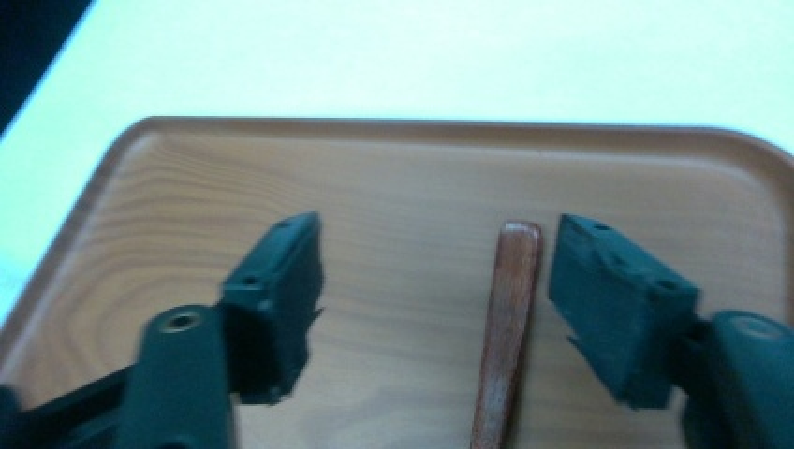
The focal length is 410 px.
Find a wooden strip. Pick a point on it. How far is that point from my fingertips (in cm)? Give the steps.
Where the fingertips would meet: pixel (428, 247), depth ≈ 11.2 cm
Wooden strip: pixel (517, 264), depth ≈ 15.8 cm
Ahead = object depth - fingertip depth = 15.8 - 11.2 = 4.6 cm
Right of the fingertips ≈ 3.8 cm
Down from the fingertips ≈ 0.9 cm
Straight-line distance = √(ahead² + right² + down²) = √(4.6² + 3.8² + 0.9²) = 6.0 cm
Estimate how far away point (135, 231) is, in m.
0.258
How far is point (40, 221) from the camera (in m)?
0.309
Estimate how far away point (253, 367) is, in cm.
7.3
